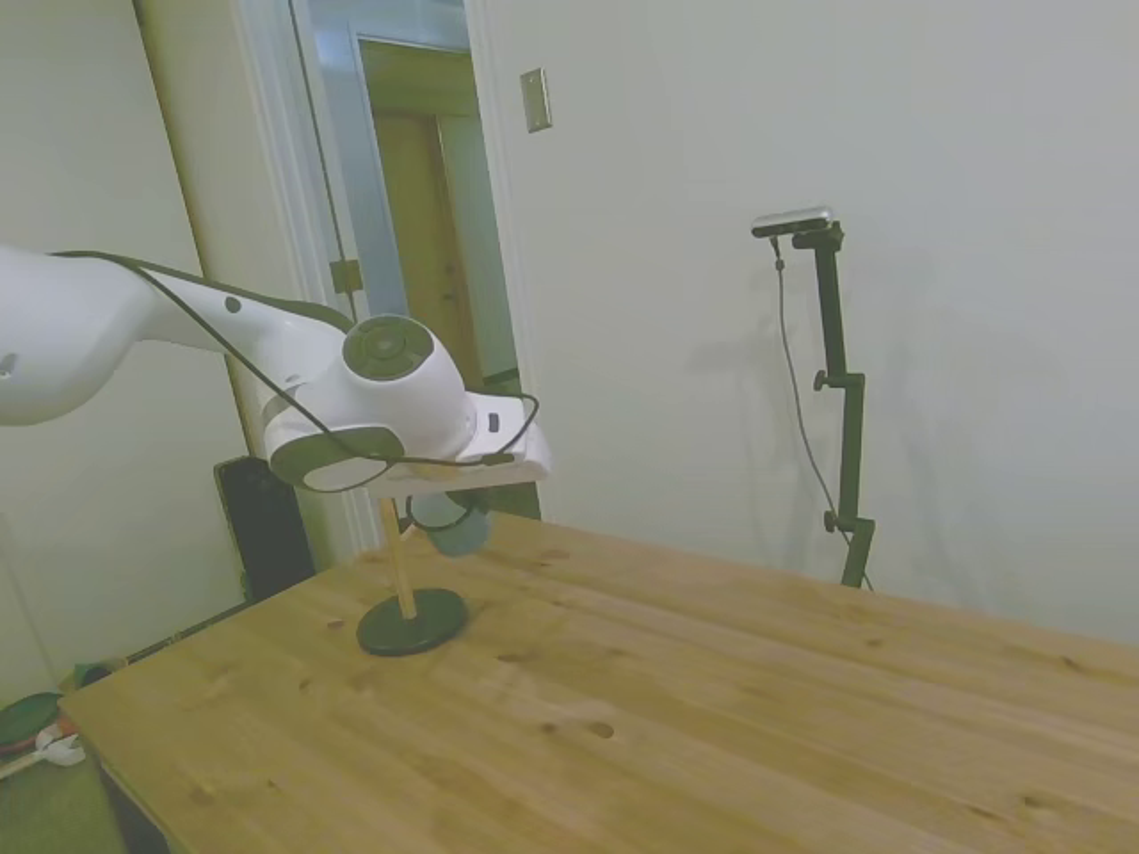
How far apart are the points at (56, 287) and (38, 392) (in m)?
0.065
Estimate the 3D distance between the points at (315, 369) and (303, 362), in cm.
1.3
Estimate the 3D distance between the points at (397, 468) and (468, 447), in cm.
9.8
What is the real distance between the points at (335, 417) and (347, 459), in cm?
3.8
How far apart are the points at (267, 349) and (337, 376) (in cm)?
10.1
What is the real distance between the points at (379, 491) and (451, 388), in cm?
22.1
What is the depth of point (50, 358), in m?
0.417
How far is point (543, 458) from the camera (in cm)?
72.3
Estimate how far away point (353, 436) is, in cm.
57.5
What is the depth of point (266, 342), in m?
0.618
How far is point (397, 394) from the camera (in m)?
0.561
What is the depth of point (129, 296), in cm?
48.0
